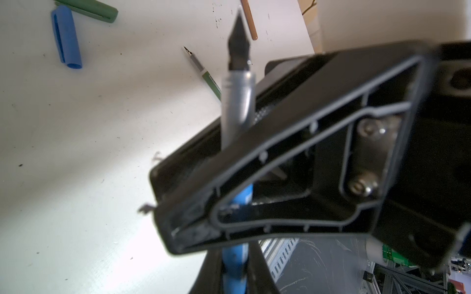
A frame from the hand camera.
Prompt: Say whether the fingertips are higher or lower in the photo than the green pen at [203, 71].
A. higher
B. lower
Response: B.

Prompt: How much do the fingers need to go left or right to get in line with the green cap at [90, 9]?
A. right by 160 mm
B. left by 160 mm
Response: B.

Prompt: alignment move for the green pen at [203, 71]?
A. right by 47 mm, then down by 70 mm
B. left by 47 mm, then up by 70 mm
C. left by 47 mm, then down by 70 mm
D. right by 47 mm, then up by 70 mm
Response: B.

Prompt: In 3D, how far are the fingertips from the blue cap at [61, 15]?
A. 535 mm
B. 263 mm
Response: B.

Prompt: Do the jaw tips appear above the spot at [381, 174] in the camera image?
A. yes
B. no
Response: B.

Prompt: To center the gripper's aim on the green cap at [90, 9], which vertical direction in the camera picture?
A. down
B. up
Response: B.

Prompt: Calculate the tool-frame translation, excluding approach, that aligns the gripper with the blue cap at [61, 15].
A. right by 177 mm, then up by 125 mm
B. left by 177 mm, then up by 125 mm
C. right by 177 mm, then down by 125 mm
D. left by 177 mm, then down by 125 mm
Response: B.

